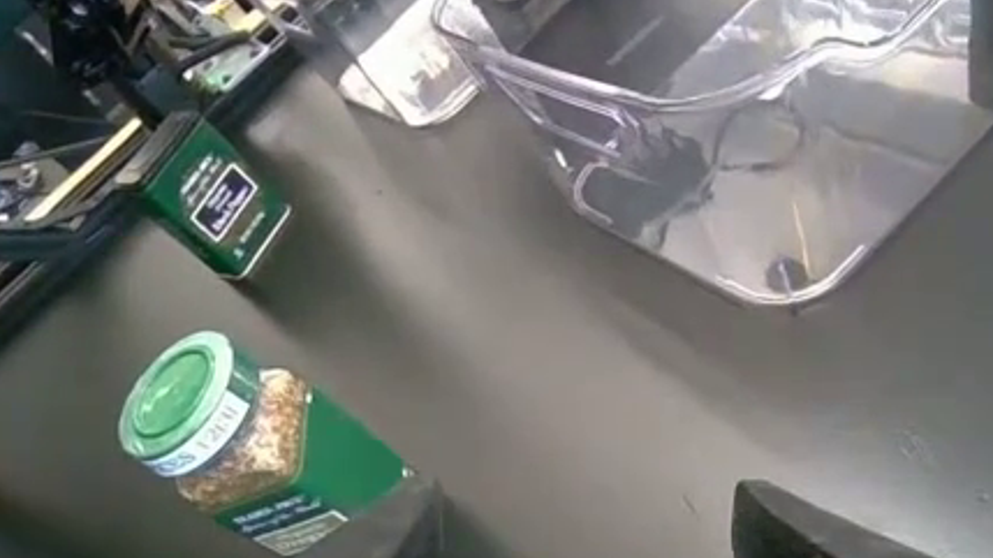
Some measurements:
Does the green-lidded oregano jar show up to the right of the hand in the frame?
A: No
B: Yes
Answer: A
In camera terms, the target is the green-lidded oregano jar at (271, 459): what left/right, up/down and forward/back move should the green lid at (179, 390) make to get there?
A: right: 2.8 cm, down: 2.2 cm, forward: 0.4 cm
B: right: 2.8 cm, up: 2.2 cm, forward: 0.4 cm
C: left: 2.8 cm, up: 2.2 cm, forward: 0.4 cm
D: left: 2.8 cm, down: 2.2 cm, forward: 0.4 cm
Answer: A
